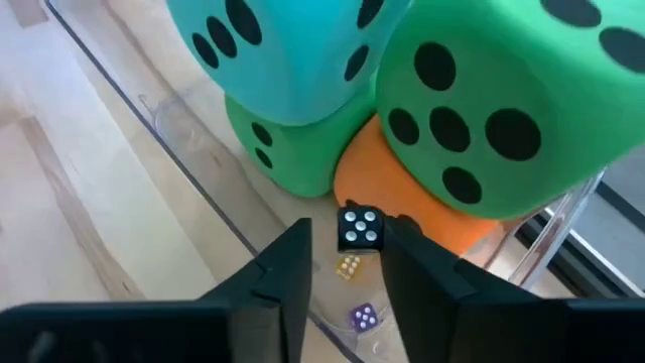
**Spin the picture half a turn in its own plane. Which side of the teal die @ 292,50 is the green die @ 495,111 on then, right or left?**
left

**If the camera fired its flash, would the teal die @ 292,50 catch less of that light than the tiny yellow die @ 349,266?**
no

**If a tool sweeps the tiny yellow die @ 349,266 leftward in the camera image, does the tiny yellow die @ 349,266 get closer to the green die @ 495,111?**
no

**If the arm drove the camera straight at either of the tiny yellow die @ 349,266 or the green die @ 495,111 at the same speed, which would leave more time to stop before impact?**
the tiny yellow die

